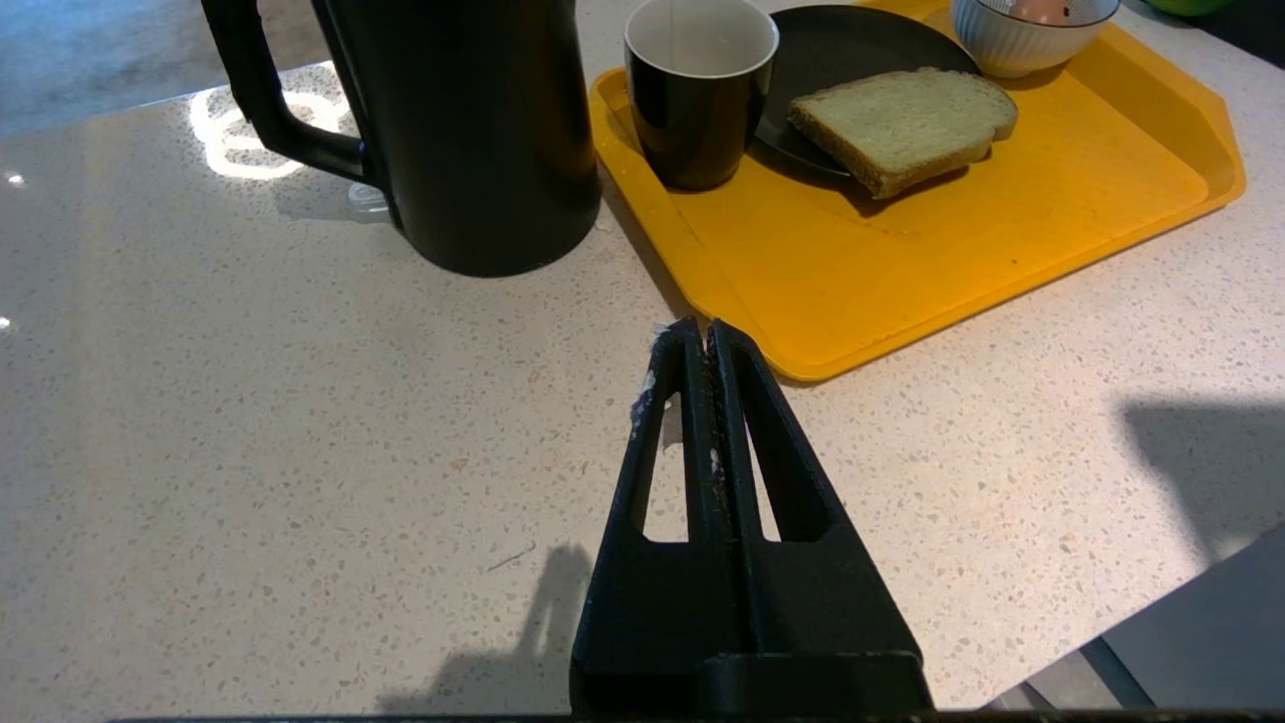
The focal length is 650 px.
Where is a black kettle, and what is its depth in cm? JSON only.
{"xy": [472, 130], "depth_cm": 32.5}
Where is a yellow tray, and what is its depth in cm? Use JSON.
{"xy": [1004, 252], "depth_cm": 42.7}
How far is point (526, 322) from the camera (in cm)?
39.6
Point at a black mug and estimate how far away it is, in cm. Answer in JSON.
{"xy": [700, 89], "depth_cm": 37.2}
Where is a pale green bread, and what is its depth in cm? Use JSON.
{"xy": [903, 123], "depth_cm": 44.4}
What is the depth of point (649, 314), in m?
0.398
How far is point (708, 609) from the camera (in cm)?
7.6
